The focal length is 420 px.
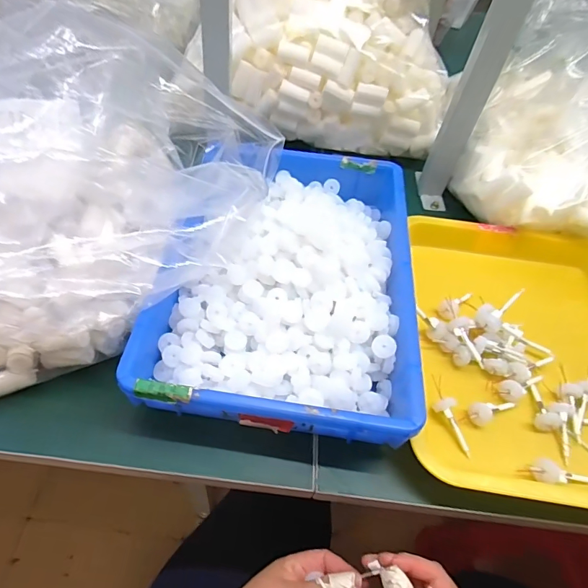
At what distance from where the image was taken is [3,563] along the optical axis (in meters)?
0.799

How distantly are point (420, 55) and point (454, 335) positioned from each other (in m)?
0.385

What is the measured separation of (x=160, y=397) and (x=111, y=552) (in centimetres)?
81.5

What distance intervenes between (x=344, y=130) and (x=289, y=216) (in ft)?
0.768

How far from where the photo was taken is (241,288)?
42.7 centimetres

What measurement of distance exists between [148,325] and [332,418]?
18.1 centimetres

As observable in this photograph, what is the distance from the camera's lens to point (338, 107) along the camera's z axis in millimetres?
599

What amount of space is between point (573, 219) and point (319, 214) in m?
0.298

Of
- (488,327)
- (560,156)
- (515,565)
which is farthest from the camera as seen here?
(515,565)

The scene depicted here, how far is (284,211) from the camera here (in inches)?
18.30

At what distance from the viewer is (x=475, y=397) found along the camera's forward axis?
1.359 ft

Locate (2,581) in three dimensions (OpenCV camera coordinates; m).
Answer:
(-0.630, 0.623, 0.780)

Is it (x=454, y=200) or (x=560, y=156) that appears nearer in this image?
(x=560, y=156)

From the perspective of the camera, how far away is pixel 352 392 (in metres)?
0.366

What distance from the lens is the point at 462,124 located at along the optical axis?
0.559 m

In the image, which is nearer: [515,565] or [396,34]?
[396,34]

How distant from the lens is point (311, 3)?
0.558 metres

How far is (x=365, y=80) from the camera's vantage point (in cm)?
58.3

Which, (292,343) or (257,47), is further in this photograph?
(257,47)

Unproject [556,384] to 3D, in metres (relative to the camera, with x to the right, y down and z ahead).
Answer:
(0.252, 0.091, 0.430)

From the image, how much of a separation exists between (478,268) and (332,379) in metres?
0.356

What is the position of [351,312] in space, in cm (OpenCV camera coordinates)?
(5.3, 2.0, 40.7)

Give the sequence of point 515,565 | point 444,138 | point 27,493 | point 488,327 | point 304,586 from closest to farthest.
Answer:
point 304,586 < point 488,327 < point 444,138 < point 515,565 < point 27,493
